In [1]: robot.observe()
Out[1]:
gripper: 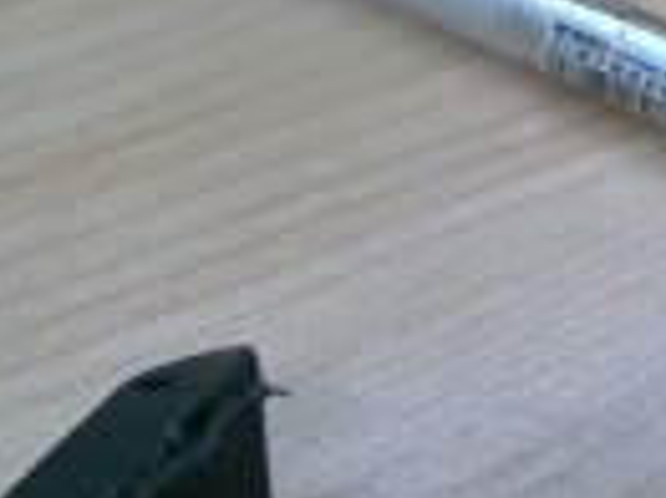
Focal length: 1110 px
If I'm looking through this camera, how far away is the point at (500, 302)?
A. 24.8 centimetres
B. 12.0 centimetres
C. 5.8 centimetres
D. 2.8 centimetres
B. 12.0 centimetres

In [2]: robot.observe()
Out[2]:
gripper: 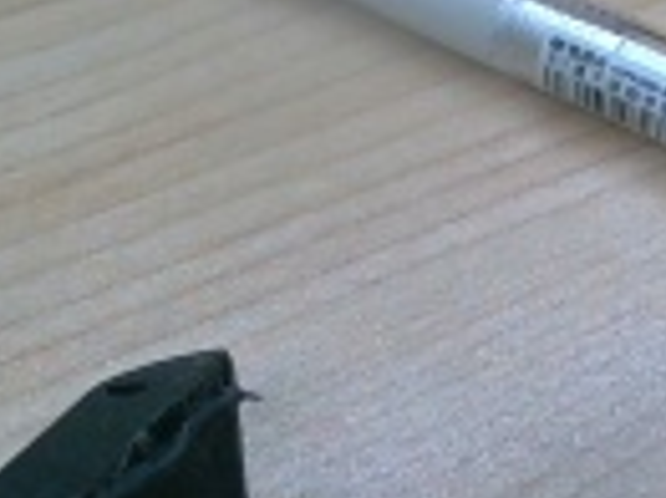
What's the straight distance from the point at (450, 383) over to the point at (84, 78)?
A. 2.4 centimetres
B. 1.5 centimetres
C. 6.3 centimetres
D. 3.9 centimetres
C. 6.3 centimetres

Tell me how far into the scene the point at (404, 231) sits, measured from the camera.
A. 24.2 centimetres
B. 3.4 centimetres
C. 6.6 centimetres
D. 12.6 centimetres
D. 12.6 centimetres

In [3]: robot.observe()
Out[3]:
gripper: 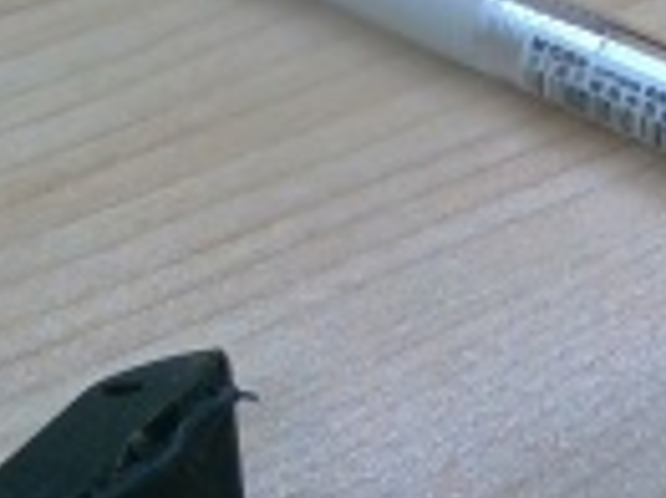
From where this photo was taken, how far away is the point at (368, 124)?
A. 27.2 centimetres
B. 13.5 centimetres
B. 13.5 centimetres

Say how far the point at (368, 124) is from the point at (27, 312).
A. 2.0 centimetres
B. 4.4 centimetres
B. 4.4 centimetres

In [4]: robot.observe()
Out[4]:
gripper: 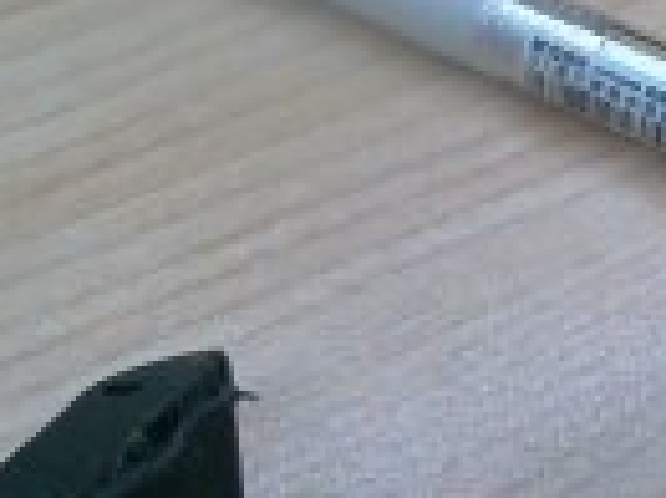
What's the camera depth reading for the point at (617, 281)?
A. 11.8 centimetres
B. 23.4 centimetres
A. 11.8 centimetres

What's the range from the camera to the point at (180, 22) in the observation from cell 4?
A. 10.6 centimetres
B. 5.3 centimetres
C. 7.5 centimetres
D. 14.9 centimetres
D. 14.9 centimetres

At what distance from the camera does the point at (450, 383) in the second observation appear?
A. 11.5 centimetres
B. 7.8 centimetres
A. 11.5 centimetres

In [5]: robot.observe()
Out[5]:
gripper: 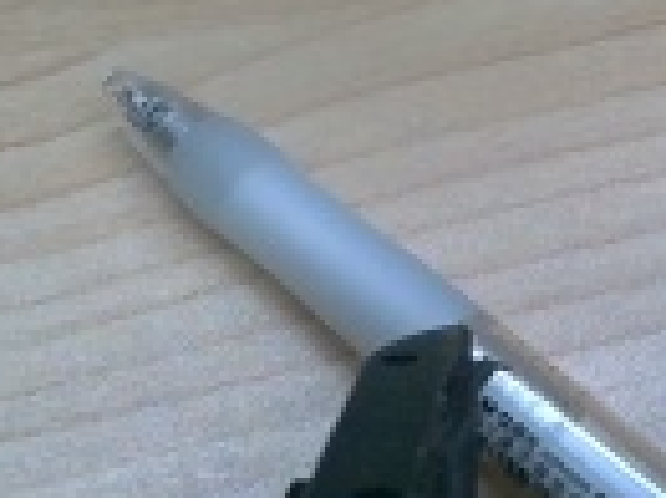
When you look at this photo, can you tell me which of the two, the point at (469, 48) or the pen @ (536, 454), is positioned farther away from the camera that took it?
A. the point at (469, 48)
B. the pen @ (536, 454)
A. the point at (469, 48)

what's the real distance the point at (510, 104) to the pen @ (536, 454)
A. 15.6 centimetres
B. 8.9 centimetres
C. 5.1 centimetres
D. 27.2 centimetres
C. 5.1 centimetres

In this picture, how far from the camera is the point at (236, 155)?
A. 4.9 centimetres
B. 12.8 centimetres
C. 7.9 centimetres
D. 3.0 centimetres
B. 12.8 centimetres

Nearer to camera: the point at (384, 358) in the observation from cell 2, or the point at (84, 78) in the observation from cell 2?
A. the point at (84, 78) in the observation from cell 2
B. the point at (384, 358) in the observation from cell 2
B. the point at (384, 358) in the observation from cell 2

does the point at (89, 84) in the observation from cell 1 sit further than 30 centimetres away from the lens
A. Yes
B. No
B. No

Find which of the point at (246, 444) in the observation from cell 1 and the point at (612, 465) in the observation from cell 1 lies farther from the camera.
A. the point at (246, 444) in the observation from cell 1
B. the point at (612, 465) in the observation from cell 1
B. the point at (612, 465) in the observation from cell 1

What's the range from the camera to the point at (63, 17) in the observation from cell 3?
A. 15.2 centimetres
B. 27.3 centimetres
A. 15.2 centimetres

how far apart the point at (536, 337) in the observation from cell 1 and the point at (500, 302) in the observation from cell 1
0.6 centimetres

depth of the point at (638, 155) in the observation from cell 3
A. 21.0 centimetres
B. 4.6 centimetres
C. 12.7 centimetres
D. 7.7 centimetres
C. 12.7 centimetres

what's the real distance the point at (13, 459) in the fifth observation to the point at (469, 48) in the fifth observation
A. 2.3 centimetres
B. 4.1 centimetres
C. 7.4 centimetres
C. 7.4 centimetres

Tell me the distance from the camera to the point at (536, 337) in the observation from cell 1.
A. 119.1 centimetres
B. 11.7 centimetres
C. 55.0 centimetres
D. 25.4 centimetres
B. 11.7 centimetres

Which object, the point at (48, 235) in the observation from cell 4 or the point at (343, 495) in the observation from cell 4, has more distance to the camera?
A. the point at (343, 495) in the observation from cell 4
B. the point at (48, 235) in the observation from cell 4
B. the point at (48, 235) in the observation from cell 4

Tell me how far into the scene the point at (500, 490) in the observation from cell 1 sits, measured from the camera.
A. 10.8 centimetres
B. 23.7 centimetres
A. 10.8 centimetres

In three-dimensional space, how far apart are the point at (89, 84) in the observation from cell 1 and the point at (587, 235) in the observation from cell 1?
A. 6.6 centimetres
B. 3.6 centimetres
A. 6.6 centimetres

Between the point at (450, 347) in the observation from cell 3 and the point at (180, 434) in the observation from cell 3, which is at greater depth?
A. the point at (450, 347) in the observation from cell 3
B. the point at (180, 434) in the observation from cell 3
A. the point at (450, 347) in the observation from cell 3

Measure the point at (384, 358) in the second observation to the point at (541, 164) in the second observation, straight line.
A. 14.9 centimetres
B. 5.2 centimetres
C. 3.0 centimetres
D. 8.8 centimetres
C. 3.0 centimetres

